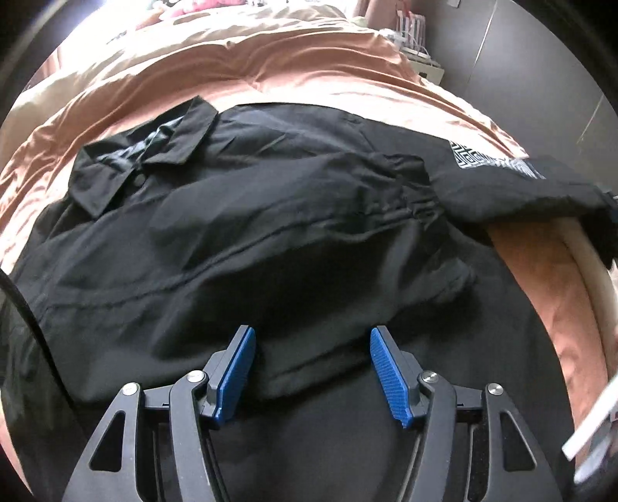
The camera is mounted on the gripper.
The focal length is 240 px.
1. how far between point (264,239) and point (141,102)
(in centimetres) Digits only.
39.4
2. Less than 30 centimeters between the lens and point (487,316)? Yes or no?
yes
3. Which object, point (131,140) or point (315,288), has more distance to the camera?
point (131,140)
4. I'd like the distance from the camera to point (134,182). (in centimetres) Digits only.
15.7
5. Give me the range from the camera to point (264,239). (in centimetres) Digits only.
11.8
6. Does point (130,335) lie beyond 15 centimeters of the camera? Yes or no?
no
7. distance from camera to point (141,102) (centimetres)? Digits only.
24.9
